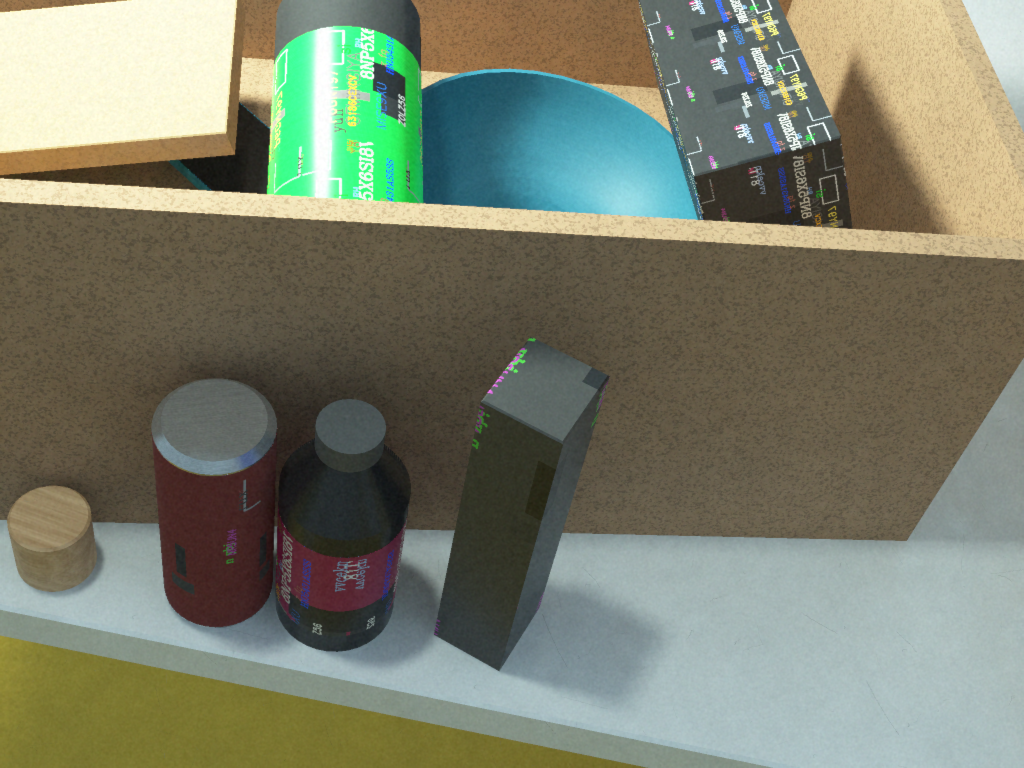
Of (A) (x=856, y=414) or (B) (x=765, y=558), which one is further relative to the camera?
(B) (x=765, y=558)

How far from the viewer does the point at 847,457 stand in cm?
71.9

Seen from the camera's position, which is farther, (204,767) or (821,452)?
(204,767)

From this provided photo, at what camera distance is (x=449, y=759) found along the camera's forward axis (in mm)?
1643

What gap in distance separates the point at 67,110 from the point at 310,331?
0.32 metres

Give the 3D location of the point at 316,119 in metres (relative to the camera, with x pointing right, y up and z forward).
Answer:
(-0.093, 0.126, 0.667)

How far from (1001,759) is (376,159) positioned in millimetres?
429

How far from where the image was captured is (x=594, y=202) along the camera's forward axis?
0.83m

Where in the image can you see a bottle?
[340, 530]

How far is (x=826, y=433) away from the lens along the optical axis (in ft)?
2.30

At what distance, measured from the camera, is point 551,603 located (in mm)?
724

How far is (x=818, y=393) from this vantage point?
26.63 inches

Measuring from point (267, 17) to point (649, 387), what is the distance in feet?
1.45

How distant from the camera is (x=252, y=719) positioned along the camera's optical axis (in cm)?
163.9

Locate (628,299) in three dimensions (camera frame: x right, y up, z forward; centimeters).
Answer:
(5.1, 3.7, 61.6)

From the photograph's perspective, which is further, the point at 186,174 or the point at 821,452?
the point at 186,174

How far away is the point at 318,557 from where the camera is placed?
2.057 ft

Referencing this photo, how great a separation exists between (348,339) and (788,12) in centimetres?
49.8
